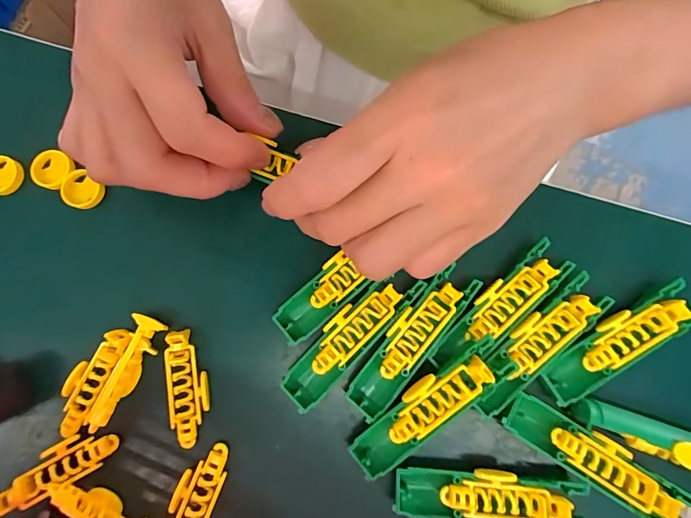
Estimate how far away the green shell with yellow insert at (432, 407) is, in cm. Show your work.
Edges: (352, 455), (494, 341)
Physical span: about 7.6 cm
Span in the image = sqrt((494 - 352)^2 + (455 - 341)^2) = 182 px
Focal length: about 420 px
Depth = focal length * physical span / span in the image = 420 * 7.6 / 182 = 17.5 cm
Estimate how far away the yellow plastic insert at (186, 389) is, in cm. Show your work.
Edges: (182, 329), (192, 447)
Physical span: about 5.2 cm
Span in the image = sqrt((192 - 182)^2 + (447 - 329)^2) = 118 px
Depth = focal length * physical span / span in the image = 420 * 5.2 / 118 = 18.5 cm
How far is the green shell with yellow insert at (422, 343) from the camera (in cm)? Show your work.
Edges: (478, 280), (365, 418)
Physical span: about 8.0 cm
Span in the image = sqrt((478 - 365)^2 + (418 - 280)^2) = 178 px
Depth = focal length * physical span / span in the image = 420 * 8.0 / 178 = 18.9 cm
